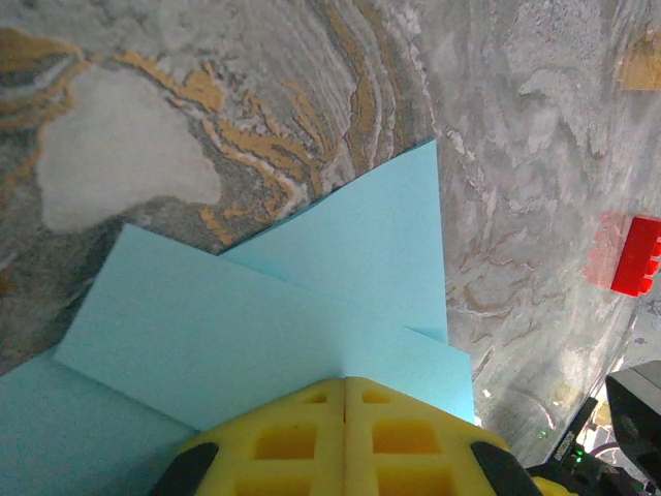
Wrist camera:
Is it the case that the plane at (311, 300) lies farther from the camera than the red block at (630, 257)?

no

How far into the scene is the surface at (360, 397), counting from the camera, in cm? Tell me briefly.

In camera coordinates, the surface at (360, 397) has a depth of 8.0 centimeters.

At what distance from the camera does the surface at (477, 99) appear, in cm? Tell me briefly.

In camera coordinates, the surface at (477, 99) has a depth of 10.1 centimeters.

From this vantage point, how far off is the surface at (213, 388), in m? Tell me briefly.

The surface at (213, 388) appears at a camera distance of 0.062 meters.

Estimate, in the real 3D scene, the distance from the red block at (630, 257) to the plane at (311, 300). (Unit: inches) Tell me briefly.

The distance of the red block at (630, 257) from the plane at (311, 300) is about 14.0 inches.

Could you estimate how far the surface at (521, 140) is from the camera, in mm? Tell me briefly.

From the lens, the surface at (521, 140) is about 127 millimeters away.

